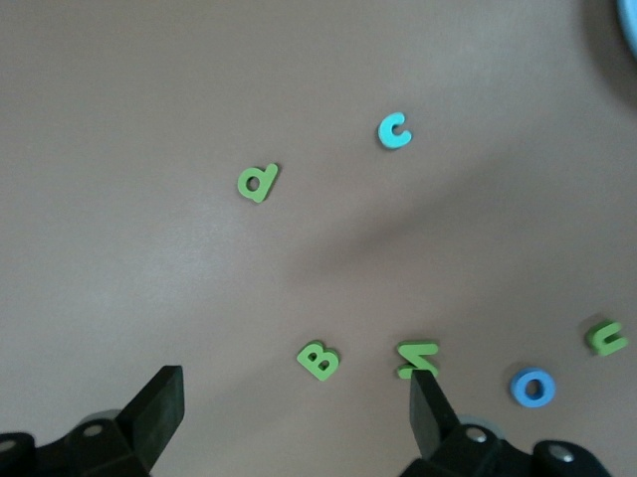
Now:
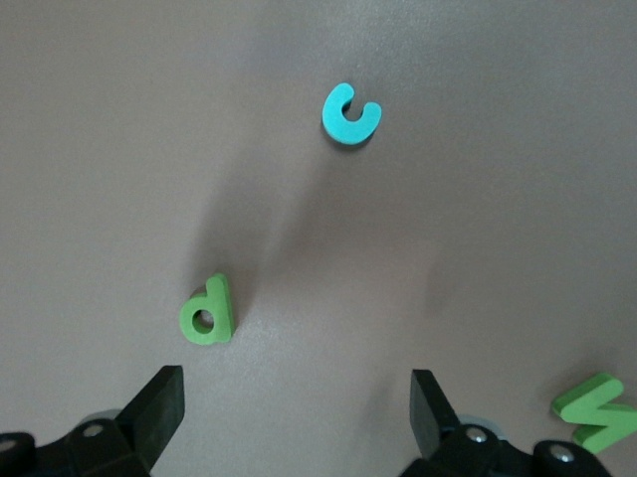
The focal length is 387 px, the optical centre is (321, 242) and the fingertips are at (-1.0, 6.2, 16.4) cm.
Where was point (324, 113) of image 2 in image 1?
[380, 129]
